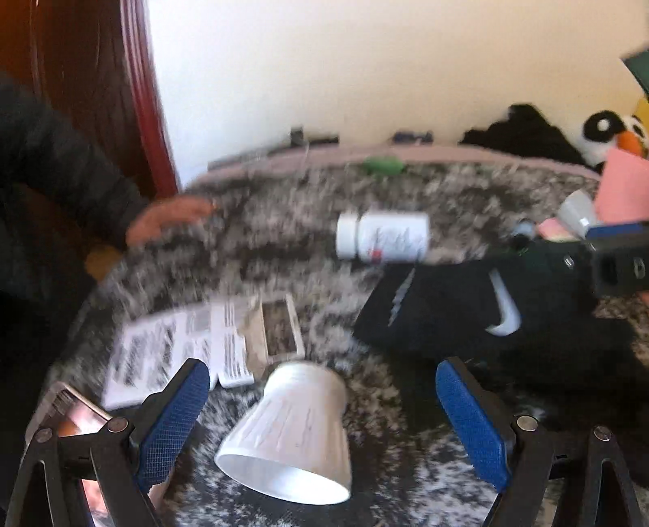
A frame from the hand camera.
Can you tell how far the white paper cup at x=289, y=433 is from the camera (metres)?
0.10

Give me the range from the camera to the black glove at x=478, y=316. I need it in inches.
6

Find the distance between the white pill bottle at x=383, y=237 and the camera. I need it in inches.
9

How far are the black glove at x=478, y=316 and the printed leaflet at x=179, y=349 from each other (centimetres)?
20

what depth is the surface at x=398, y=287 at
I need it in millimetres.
212

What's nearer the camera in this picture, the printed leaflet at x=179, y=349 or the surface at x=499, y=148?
printed leaflet at x=179, y=349

